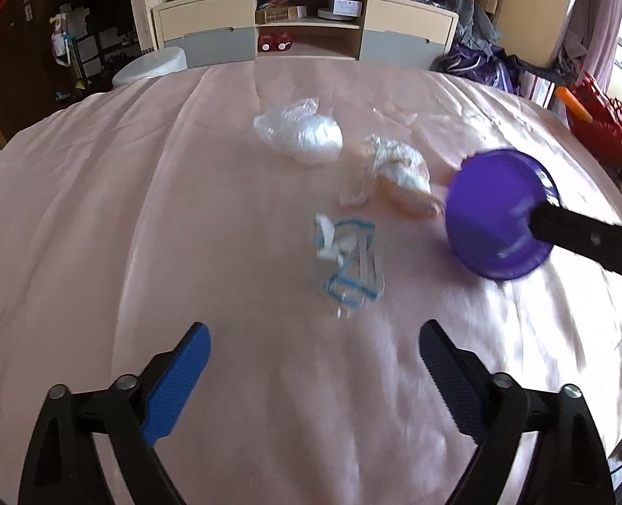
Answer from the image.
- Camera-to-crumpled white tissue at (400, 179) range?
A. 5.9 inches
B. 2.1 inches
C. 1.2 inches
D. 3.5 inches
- A
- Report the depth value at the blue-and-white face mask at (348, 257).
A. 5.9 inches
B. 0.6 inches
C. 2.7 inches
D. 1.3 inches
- A
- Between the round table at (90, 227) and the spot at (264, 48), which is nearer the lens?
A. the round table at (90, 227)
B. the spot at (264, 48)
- A
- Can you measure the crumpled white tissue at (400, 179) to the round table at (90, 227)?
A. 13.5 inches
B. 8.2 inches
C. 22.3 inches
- B
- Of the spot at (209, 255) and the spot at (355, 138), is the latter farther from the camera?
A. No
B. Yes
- B
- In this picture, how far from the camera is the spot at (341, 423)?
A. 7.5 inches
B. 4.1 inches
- B
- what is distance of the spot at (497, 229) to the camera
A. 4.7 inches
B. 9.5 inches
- A
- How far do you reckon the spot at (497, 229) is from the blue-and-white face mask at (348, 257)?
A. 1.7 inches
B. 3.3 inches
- B
